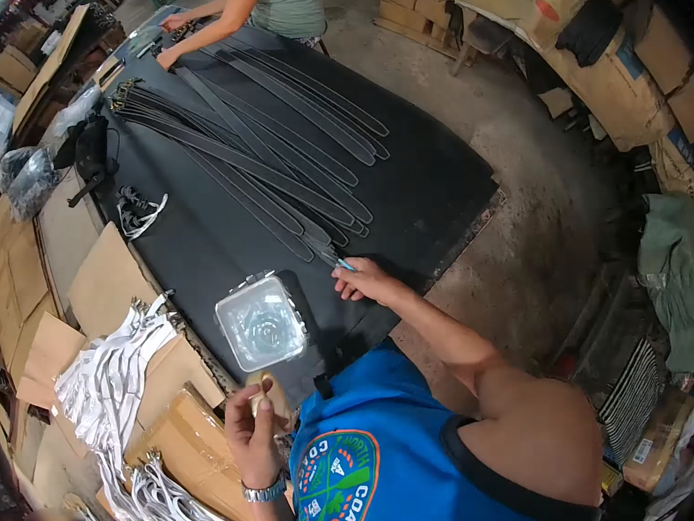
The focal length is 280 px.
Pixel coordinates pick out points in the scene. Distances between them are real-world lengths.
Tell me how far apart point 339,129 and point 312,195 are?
178 mm

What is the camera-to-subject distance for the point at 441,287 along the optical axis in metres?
1.346

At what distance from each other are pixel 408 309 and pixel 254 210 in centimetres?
38.2

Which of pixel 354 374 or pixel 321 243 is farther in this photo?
pixel 321 243

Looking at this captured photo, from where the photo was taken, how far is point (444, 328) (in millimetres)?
422

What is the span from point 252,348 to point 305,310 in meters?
0.138

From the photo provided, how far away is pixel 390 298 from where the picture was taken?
0.471 metres

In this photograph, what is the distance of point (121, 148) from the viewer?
2.129 ft

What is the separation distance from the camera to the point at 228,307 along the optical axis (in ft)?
1.806

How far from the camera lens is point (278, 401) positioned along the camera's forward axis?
0.381 m

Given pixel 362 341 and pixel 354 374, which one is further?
pixel 362 341

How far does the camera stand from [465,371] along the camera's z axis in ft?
1.267

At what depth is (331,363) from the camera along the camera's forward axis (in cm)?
57.1

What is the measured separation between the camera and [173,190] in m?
0.617

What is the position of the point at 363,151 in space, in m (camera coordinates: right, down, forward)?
(0.040, -0.246, 0.602)

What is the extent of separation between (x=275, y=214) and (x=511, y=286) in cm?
128.4

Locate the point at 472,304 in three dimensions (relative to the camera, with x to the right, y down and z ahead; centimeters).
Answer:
(64.4, 21.2, 131.8)

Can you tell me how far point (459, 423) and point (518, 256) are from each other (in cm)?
140.6

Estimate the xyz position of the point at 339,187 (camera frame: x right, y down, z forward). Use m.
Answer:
(-0.014, -0.157, 0.592)

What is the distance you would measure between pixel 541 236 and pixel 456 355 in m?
1.373
